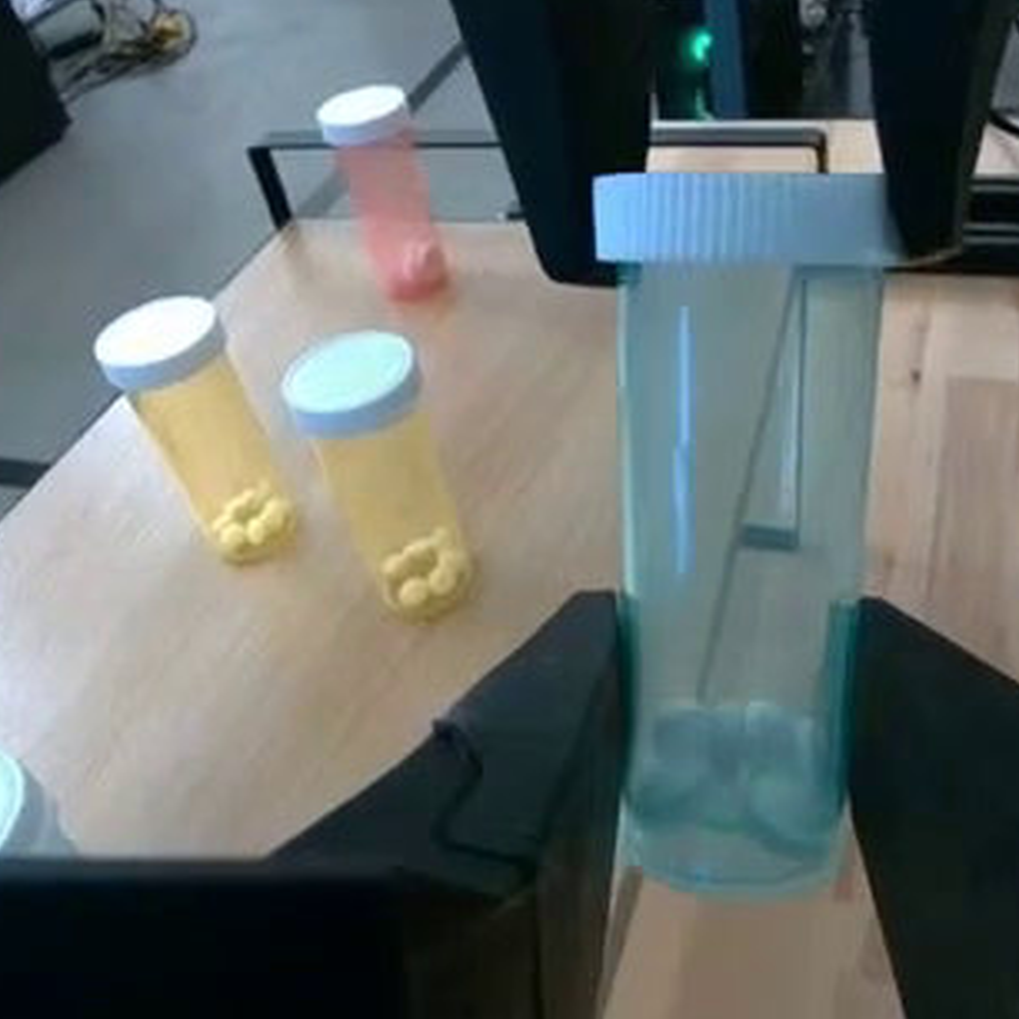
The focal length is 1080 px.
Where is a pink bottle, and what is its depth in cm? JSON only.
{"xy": [364, 118], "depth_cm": 31.2}
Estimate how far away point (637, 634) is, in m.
0.096
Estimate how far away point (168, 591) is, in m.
0.260
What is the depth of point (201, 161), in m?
2.832
